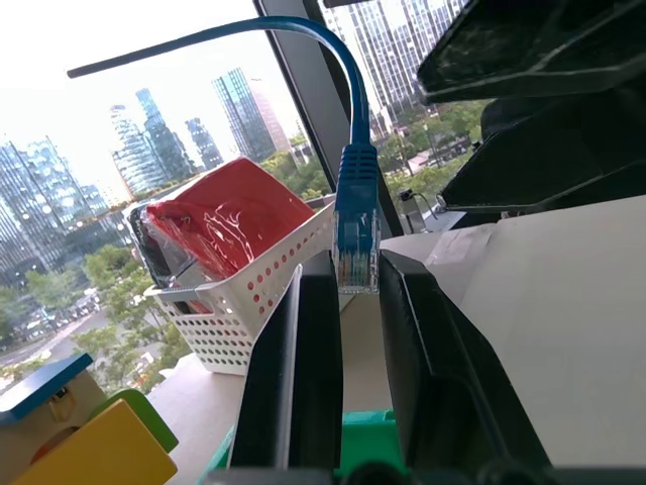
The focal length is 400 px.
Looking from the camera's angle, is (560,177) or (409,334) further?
(560,177)

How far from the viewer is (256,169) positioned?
55.9 centimetres

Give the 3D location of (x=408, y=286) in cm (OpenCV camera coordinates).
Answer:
(1.6, 0.8, 7.6)

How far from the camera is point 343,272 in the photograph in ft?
0.319

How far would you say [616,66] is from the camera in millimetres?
67

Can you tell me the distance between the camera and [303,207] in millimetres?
554

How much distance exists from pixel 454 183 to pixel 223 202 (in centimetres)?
42.1

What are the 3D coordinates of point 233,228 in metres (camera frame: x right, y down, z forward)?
(-0.111, -0.021, 0.497)

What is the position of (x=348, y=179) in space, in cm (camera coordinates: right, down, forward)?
(0.7, -1.7, 10.3)

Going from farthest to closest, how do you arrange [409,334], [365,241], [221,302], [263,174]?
[263,174], [221,302], [365,241], [409,334]

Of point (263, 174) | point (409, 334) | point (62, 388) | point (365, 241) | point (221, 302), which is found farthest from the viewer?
point (263, 174)

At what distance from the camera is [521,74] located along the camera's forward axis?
7.3 cm

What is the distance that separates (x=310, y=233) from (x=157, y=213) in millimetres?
184

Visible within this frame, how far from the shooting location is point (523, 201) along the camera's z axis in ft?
0.375

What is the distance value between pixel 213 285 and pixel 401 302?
1.151ft

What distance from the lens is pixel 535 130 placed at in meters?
0.118

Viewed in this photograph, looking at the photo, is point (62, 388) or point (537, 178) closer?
point (537, 178)

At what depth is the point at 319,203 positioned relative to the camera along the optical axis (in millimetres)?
587

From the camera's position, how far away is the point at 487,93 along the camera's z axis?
0.078 meters

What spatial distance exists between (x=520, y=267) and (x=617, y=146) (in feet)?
1.124

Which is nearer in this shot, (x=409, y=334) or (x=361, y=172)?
(x=409, y=334)

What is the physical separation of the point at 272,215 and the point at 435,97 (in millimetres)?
452

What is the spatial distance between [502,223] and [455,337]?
0.542m
